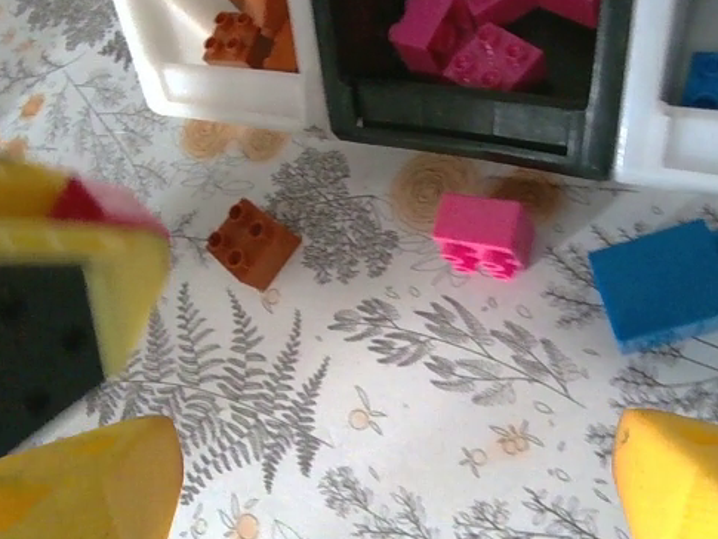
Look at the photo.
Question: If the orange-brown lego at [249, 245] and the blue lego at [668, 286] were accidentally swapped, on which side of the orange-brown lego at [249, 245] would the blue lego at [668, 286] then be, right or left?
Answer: left

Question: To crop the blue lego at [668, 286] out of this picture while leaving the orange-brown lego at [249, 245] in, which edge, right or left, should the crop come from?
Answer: right

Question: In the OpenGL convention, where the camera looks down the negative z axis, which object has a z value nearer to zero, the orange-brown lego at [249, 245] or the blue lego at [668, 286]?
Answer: the blue lego

